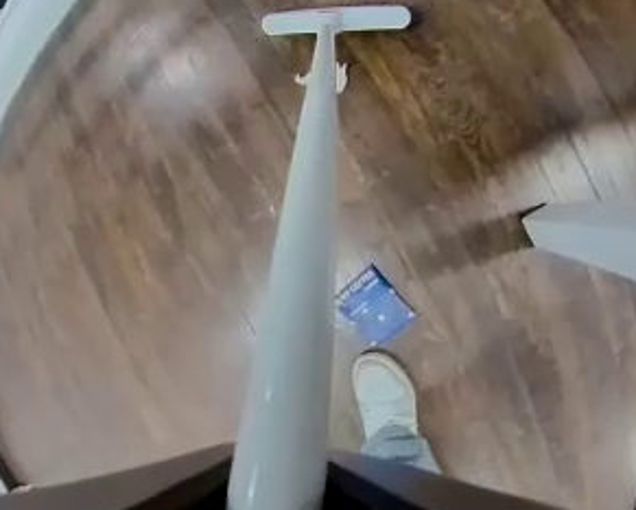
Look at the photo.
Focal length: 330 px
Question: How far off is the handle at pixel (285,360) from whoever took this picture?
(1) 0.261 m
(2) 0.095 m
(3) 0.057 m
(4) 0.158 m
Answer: (2) 0.095 m

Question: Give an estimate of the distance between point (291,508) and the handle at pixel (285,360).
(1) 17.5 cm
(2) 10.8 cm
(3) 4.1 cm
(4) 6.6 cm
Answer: (3) 4.1 cm

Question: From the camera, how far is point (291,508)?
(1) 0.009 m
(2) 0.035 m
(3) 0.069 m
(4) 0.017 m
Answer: (3) 0.069 m

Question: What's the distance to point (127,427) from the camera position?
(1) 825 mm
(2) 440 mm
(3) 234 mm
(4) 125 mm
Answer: (1) 825 mm

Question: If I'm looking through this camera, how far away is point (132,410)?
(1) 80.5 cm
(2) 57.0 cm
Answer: (1) 80.5 cm

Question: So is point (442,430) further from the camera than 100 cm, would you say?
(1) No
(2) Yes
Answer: (1) No

